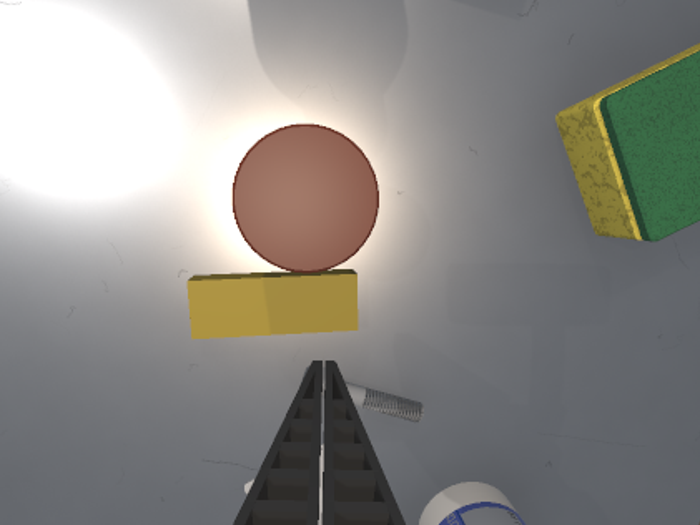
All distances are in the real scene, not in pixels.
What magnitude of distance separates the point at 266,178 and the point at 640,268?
199 millimetres

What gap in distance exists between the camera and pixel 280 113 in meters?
0.18

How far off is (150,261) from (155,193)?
0.03 meters

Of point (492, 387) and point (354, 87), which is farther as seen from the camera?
point (492, 387)

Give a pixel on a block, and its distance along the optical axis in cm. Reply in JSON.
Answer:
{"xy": [271, 303], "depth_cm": 17.8}

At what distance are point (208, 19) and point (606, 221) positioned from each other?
0.638 feet

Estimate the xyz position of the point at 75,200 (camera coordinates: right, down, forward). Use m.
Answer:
(-0.118, -0.027, 0.173)

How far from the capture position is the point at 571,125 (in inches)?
7.41

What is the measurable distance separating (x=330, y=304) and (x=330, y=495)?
111 millimetres

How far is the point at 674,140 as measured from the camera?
0.17 metres

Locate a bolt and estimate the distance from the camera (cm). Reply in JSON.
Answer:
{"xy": [383, 401], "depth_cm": 19.5}

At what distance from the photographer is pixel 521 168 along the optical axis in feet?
0.65

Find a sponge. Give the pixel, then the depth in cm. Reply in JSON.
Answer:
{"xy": [667, 140], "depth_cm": 17.0}

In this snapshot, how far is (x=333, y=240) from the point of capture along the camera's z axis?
0.384ft

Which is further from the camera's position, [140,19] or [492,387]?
[492,387]

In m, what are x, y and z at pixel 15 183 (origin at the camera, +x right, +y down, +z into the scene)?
(-0.141, -0.033, 0.169)

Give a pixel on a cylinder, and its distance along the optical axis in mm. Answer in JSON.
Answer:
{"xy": [305, 198], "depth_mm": 114}

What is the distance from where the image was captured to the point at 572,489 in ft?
0.76

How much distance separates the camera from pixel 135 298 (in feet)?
0.60

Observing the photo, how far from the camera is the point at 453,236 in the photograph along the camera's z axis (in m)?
0.20
